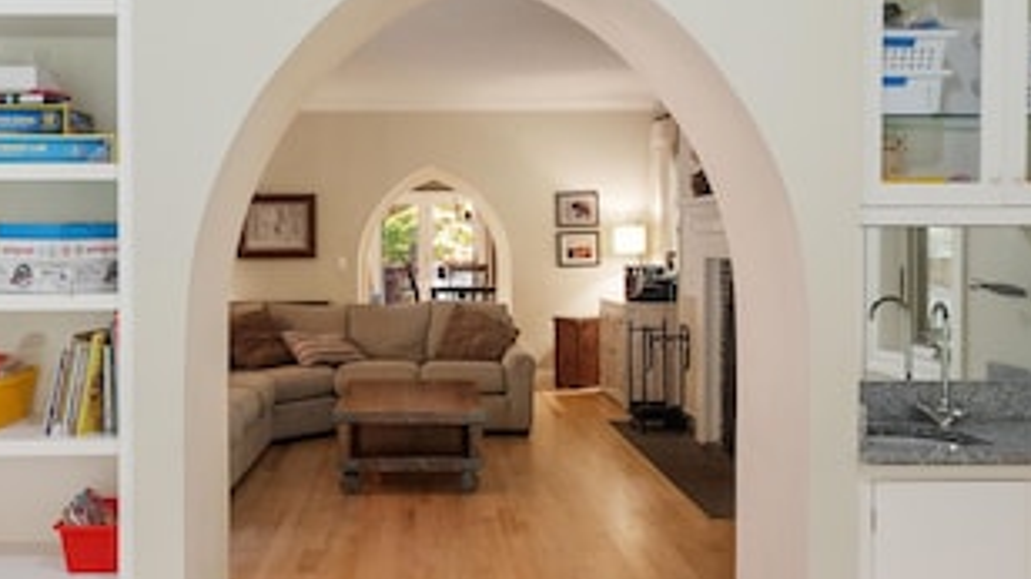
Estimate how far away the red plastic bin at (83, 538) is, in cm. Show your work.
Edges: (87, 490), (87, 575)
Actual span ≈ 20.6 cm
Span in the image = 575 - 490 = 85 px
Focal length ≈ 1250 px
Distance from the camera = focal length × actual span / span in the image = 1250 × 20.6 / 85 = 302.9 cm
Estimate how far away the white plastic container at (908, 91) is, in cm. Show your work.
Edges: (880, 93), (944, 95)
Actual span ≈ 15.8 cm
Span in the image = √((944 - 880)² + (95 - 93)²) = 64 px
Distance from the camera = focal length × actual span / span in the image = 1250 × 15.8 / 64 = 308.6 cm
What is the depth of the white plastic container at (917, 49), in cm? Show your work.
Edges: (879, 46), (952, 44)
Actual span ≈ 17.8 cm
Span in the image = √((952 - 879)² + (46 - 44)²) = 73 px
Distance from the camera = focal length × actual span / span in the image = 1250 × 17.8 / 73 = 304.8 cm
